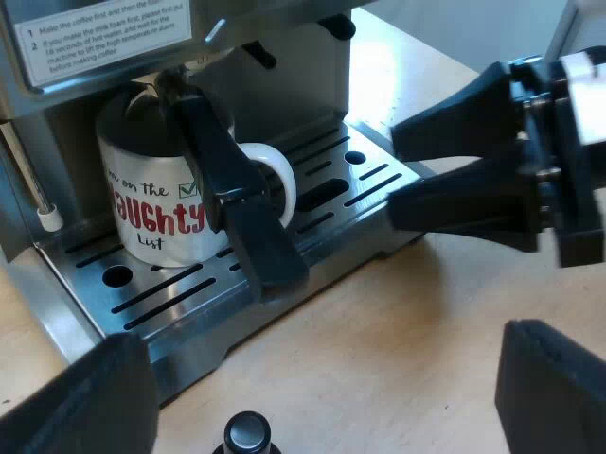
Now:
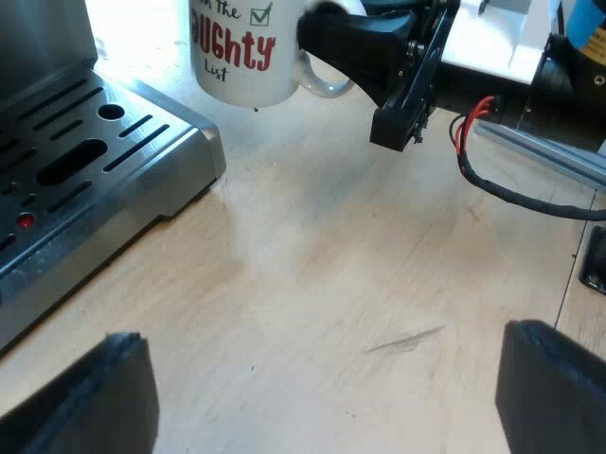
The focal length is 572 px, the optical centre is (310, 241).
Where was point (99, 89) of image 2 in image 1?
[347, 137]
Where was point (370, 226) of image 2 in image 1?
[580, 298]
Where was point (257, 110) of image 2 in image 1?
hidden
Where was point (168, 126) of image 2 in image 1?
[400, 175]
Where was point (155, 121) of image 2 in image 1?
[390, 170]
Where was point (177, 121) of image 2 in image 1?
[409, 172]
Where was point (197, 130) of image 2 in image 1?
hidden
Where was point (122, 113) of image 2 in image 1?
[364, 160]
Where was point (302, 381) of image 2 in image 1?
[494, 432]
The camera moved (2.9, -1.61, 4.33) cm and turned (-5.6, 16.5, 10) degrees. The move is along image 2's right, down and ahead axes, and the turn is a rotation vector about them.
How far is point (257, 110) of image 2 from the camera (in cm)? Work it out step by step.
In image 1: hidden, so can't triangulate
Depth by eye: about 55.3 cm
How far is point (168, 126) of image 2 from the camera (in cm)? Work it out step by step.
In image 1: (400, 175)
Lens distortion: small
Corrected for the turn = (400, 175) rotated by (5.6, -16.5, -10) degrees = (217, 117)
Parallax in x = 217 - 168 = 49 px
Pixels from centre = 217 - 310 = -93 px
Depth = (focal length * move right - pixels from centre * move ahead) / parallax = (572 * 2.9 - (-93) * 4.33) / 49 = (1658.8 - (-402.69)) / 49 = 2061.49 / 49 = 42.1 cm
